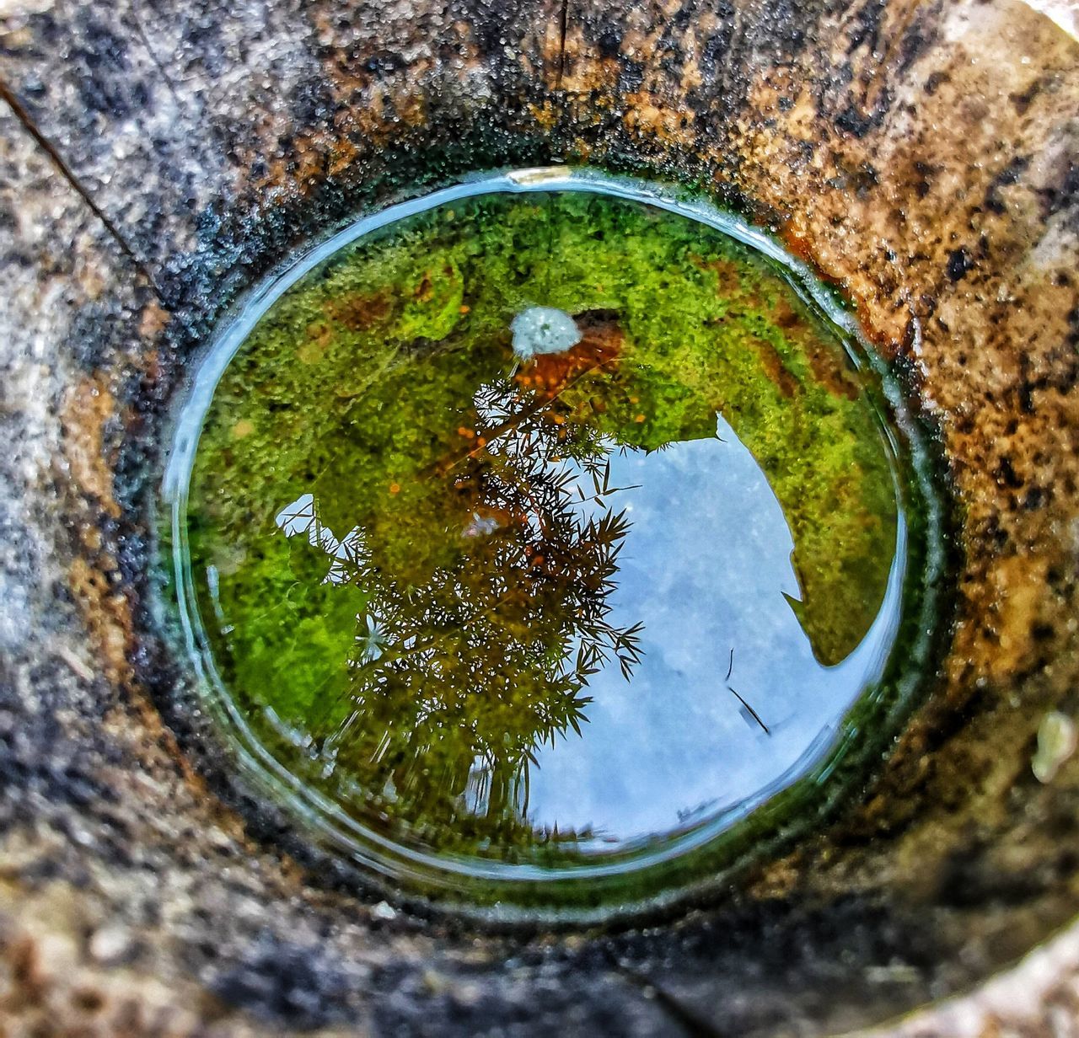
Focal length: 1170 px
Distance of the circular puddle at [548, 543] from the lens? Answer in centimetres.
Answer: 12.9 cm
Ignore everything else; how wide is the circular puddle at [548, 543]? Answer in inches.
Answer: 3.4 in
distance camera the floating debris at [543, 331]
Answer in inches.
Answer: 5.4 in
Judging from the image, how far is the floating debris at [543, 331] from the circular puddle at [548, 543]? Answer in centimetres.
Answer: 2.6 cm
